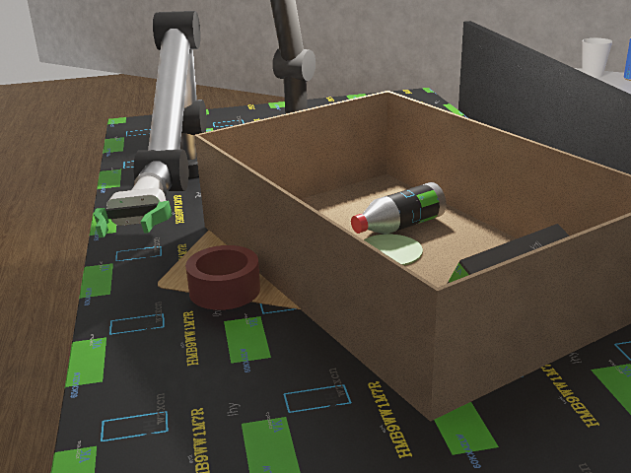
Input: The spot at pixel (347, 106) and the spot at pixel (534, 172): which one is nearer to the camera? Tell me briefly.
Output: Going with the spot at pixel (534, 172).
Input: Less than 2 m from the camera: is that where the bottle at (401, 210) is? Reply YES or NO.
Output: YES
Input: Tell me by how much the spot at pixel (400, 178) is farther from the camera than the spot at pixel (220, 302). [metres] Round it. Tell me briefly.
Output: 0.4 m farther.
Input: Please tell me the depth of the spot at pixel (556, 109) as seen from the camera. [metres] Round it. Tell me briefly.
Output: Maybe 1.5 m.
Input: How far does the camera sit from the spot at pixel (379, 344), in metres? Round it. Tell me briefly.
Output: Roughly 0.9 m from the viewpoint.
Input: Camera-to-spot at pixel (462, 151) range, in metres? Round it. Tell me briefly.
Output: Approximately 1.2 m.
